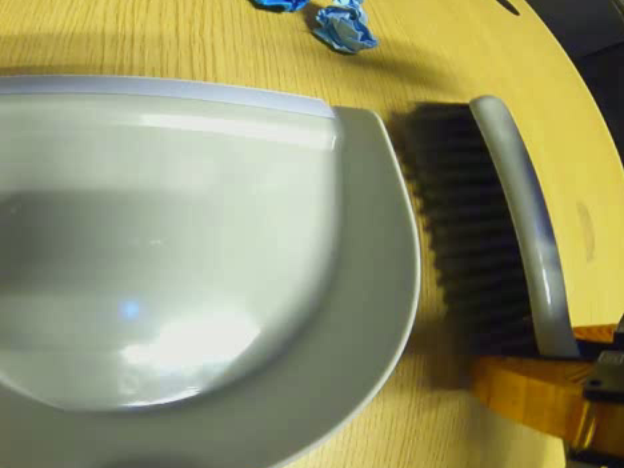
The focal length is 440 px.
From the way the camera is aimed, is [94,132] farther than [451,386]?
No

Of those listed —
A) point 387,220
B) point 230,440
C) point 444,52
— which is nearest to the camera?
point 230,440

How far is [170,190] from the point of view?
0.495ft

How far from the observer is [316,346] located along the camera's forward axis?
6.10 inches

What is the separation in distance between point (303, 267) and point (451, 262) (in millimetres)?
109

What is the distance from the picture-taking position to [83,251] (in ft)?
0.438

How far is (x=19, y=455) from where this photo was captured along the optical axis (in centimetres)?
8.0

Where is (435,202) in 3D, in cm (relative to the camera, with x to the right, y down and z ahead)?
(7.5, -2.2, 24.7)

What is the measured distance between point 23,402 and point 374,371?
0.119 meters

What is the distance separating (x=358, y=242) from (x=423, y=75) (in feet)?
0.603

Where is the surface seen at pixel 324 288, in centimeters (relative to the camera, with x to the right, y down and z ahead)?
(0.5, 2.4, 16.9)

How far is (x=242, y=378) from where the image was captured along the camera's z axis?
146 mm

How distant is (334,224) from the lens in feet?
0.587

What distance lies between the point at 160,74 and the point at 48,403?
0.170 m

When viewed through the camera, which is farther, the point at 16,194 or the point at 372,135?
the point at 372,135

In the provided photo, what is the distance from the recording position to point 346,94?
0.236m

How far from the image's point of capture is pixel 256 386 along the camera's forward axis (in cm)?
14.2
